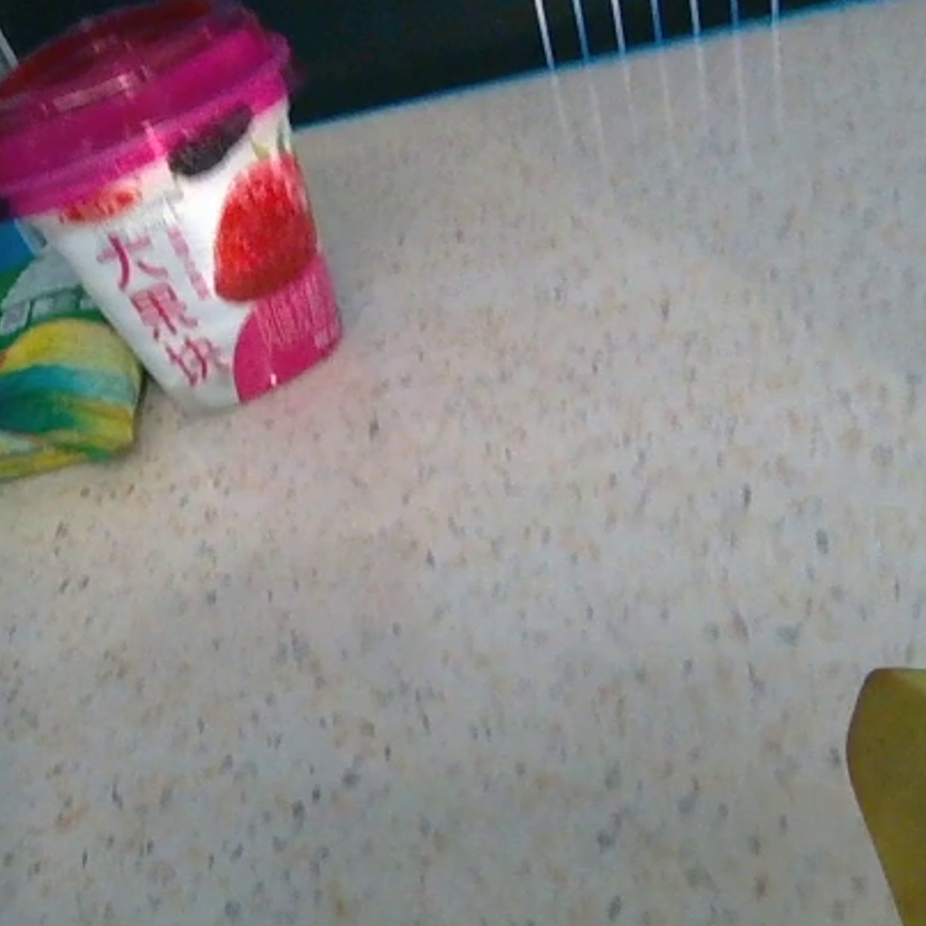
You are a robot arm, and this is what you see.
**Question:** Report the longest visible dimension of the pink-capped container.
**Answer:** 0.128 metres.

**Question:** How wide must the gripper open to fit around the pink-capped container?
**Answer:** 0.077 metres.

**Question:** Estimate the distance between the camera and the pink-capped container.
**Answer:** 0.233 metres.

